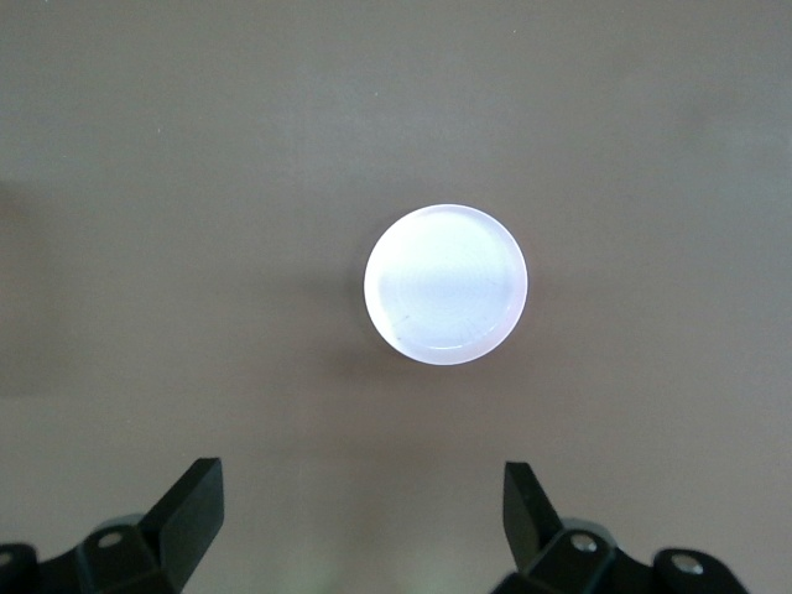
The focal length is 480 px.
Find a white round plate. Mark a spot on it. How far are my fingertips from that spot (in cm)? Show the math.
Where the fingertips would meet: at (367, 473), depth ≈ 16.4 cm
White round plate: at (447, 272), depth ≈ 55.5 cm
Forward = object depth - fingertip depth = 55.5 - 16.4 = 39.1 cm
Right of the fingertips ≈ 6.6 cm
Down from the fingertips ≈ -9.0 cm
Total distance = √(forward² + right² + down²) = √(39.1² + 6.6² + (-9.0)²) = 40.7 cm
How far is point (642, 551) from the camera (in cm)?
63.4
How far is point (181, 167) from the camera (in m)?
0.529
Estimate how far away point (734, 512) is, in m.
0.625
